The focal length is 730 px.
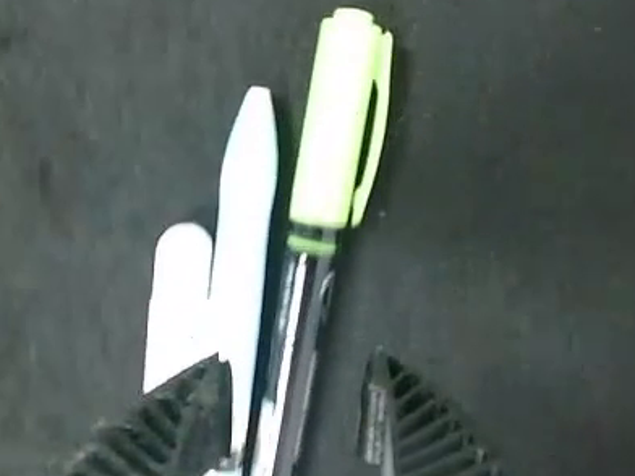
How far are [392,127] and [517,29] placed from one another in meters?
0.030

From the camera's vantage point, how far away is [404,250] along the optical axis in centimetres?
15.8

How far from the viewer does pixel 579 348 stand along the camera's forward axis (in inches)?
6.37

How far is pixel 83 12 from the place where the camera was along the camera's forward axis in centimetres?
14.9

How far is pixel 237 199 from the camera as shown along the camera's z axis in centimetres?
14.9

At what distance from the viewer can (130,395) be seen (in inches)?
6.45

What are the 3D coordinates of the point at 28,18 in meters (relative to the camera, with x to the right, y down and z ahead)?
(-0.058, -0.044, 0.149)

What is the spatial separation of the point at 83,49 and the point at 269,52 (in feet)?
0.124

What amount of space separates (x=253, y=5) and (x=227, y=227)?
0.044 m

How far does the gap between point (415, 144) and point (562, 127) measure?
3.0 cm

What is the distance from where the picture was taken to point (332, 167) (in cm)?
14.6

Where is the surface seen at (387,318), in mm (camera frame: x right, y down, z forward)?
(15, 18, 160)

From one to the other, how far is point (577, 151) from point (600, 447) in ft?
0.219

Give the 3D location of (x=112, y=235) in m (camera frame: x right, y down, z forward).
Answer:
(-0.044, -0.001, 0.157)

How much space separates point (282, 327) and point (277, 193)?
0.094ft

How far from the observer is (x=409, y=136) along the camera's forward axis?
6.05 inches

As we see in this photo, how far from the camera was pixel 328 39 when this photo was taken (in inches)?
5.63

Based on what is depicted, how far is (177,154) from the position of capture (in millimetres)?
154
